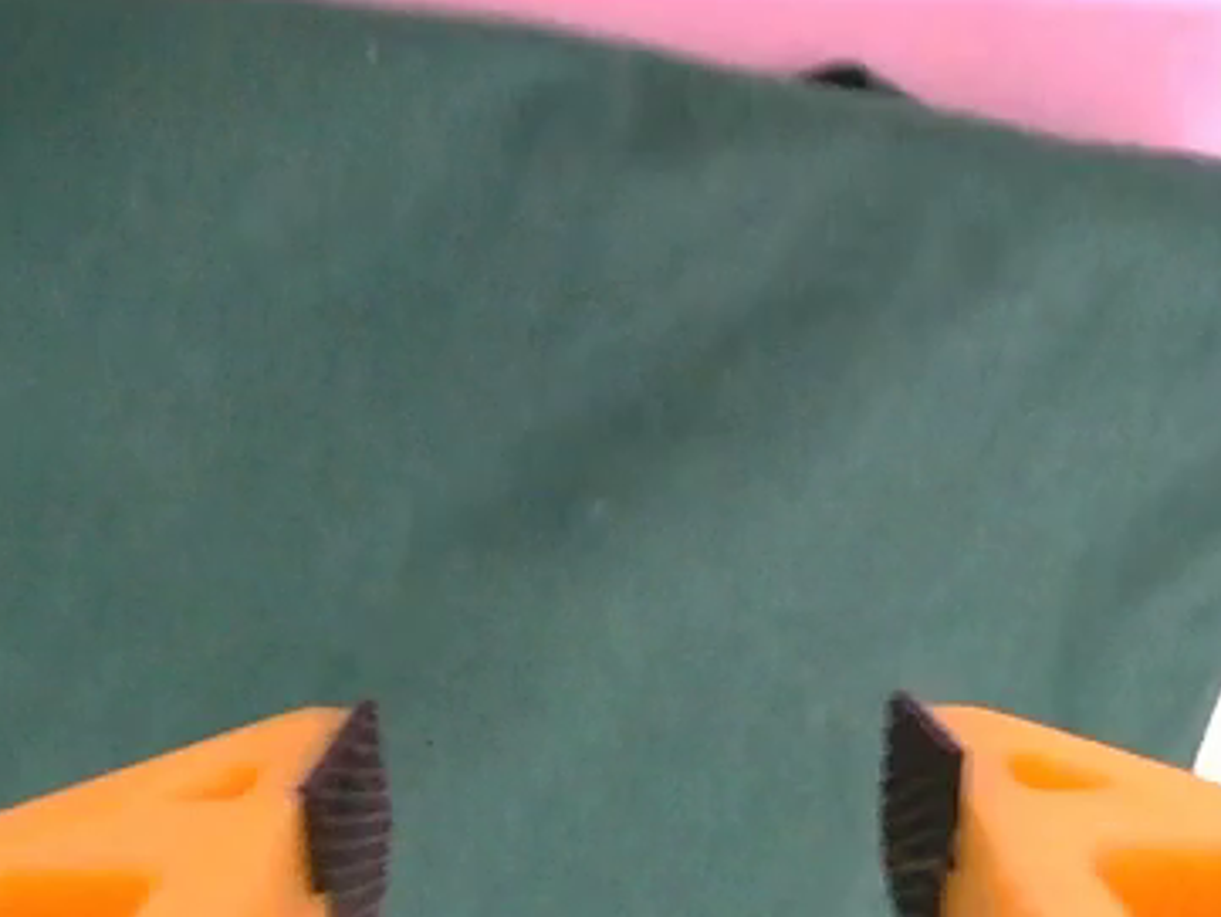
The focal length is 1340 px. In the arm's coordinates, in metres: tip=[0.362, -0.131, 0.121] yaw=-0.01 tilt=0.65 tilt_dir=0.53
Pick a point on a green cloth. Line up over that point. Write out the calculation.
Green cloth: pixel (72, 373)
Spot straight below the gripper: (235, 474)
Gap right in the picture ≈ -0.019 m
Gap up in the picture ≈ 0.016 m
Picture right, in the arm's axes = (cos(yaw), sin(yaw)) = (cos(-0.01), sin(-0.01)) = (1.000, -0.010)
Picture up, in the arm's axes = (-sin(yaw), cos(yaw)) = (0.010, 1.000)
Move = gap right × picture right + gap up × picture up = -0.019 × (1.000, -0.010) + 0.016 × (0.010, 1.000) = (-0.019, 0.016) m
Target = tip + move = (0.362, -0.131) + (-0.019, 0.016) = (0.343, -0.115) m
Distance to move = √((-0.019)² + 0.016²) = 0.025 m
Lined up before the move (within 0.02 m)? 0.025 ≥ 0.02, so no
